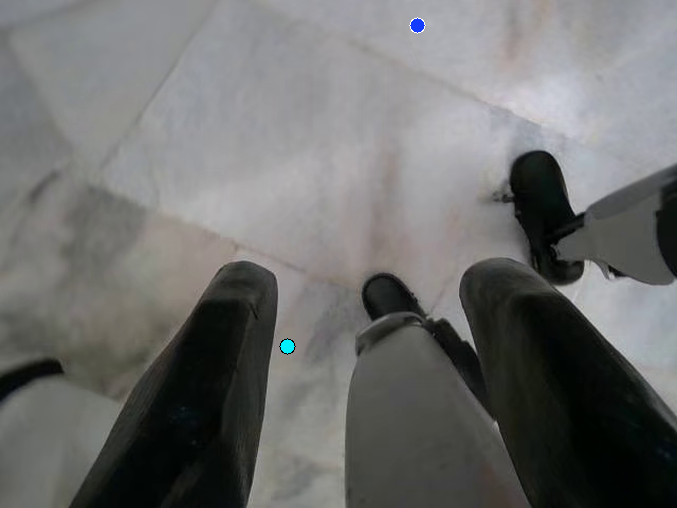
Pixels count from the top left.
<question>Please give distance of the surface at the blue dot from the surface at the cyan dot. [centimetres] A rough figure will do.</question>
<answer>Just about 50 cm.</answer>
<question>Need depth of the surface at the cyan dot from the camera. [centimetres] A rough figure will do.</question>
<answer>Roughly 65 cm.</answer>
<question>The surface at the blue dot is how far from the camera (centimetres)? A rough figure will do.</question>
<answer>It's about 59 cm away.</answer>
